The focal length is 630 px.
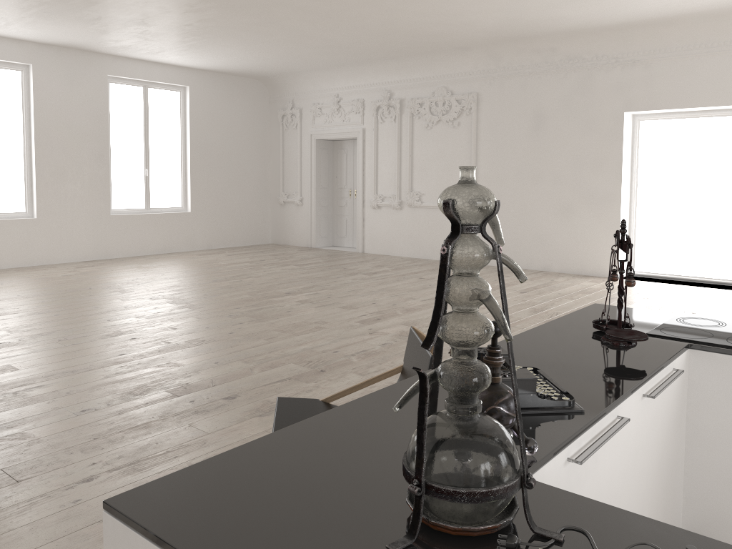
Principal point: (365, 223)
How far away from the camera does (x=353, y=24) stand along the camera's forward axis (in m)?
9.37

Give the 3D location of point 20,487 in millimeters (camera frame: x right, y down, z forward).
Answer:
(-1691, 1291, 3091)

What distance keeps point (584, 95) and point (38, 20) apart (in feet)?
27.5

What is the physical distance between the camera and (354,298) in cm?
811

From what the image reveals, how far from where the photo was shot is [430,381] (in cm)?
118

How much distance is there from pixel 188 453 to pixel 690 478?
2485mm

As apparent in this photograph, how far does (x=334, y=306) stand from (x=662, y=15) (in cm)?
602

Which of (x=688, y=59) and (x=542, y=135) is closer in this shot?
(x=688, y=59)

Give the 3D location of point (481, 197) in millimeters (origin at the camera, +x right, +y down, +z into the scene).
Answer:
(201, -46, 1101)

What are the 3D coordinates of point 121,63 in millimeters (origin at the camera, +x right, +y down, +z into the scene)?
(-4635, -3051, 11998)

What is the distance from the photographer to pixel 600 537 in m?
1.11

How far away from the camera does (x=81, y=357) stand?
5.36 meters

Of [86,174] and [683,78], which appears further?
[86,174]

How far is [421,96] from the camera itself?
12.1 metres

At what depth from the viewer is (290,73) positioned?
13670mm

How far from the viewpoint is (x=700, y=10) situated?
27.8ft

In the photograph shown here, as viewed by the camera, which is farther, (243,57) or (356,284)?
(243,57)

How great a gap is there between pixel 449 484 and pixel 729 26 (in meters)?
9.57

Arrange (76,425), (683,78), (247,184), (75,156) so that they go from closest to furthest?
(76,425)
(683,78)
(75,156)
(247,184)

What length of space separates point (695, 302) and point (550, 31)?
4.50 m

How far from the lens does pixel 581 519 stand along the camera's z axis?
1.17m

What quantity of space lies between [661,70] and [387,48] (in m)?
4.42

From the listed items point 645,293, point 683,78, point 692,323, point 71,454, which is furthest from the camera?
point 683,78
